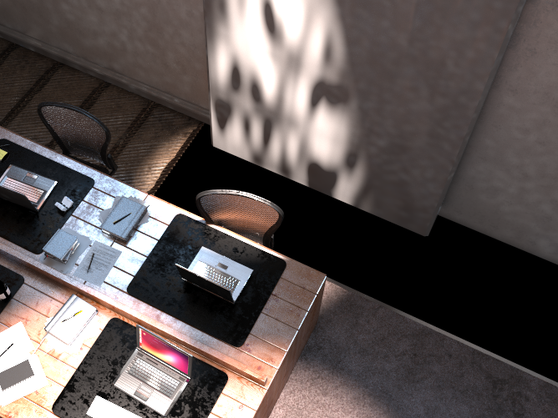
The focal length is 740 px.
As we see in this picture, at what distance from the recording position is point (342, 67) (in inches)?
186

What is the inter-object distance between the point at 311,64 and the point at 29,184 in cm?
214

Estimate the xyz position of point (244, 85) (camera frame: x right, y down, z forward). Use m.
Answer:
(-0.25, -0.89, 5.33)

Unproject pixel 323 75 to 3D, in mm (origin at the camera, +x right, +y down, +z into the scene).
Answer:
(292, -877, 4866)

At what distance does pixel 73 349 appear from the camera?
4.52 meters

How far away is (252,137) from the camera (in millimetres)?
5793

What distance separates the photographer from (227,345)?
180 inches

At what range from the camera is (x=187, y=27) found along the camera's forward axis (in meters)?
5.65

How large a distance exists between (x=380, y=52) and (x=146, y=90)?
2688 millimetres

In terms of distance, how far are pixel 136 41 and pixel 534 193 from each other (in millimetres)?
3330

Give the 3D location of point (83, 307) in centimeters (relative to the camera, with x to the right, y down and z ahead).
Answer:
(-123, 62, 462)

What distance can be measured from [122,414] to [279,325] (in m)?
1.09

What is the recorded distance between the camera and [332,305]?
219 inches

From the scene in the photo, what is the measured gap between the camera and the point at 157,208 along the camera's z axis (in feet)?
16.7

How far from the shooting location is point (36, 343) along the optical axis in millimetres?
4537

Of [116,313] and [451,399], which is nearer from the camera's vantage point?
[116,313]

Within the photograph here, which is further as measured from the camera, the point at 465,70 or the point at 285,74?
the point at 285,74

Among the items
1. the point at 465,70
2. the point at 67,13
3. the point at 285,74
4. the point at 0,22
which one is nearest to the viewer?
the point at 465,70

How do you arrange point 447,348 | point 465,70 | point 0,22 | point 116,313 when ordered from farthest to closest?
point 0,22
point 447,348
point 116,313
point 465,70

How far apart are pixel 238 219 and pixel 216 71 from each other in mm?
1135

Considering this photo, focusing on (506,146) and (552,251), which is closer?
(506,146)

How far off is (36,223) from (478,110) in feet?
9.75

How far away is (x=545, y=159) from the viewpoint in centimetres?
503
